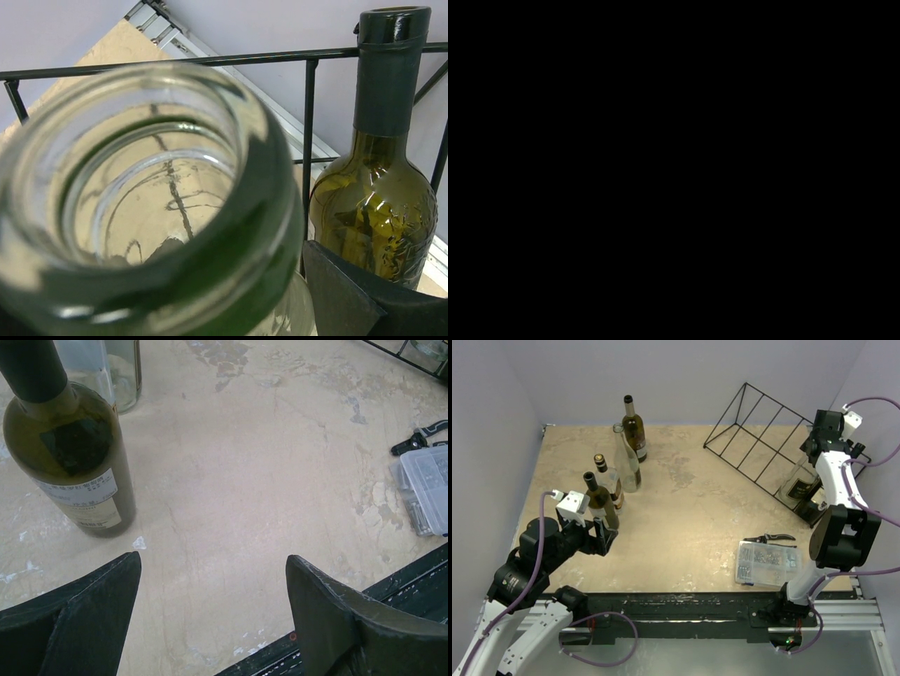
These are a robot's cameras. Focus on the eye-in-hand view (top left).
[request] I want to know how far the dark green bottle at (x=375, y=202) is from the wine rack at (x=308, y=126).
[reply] 0.058 meters
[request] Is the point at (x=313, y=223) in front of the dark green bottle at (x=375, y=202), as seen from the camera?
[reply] nope
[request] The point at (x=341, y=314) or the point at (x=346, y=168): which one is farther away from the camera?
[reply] the point at (x=346, y=168)
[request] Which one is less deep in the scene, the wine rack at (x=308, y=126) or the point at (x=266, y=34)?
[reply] the wine rack at (x=308, y=126)
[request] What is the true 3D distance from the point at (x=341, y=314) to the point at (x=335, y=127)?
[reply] 0.269 meters
